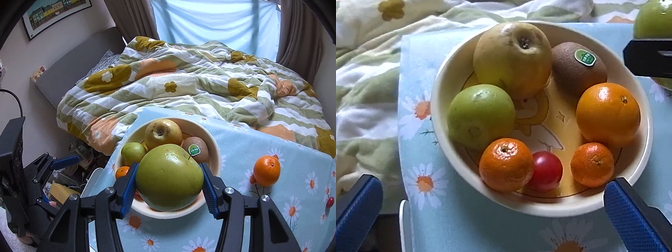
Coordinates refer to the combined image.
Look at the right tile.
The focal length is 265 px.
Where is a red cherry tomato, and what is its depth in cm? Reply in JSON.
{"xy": [546, 170], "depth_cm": 18.6}
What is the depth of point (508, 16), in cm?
61.0
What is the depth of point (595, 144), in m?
0.19
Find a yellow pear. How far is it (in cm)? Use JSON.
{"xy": [514, 59], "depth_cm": 20.8}
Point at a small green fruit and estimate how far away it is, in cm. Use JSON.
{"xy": [481, 117], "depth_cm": 18.7}
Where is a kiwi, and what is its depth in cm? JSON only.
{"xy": [576, 67], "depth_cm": 23.5}
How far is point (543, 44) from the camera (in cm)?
21.9
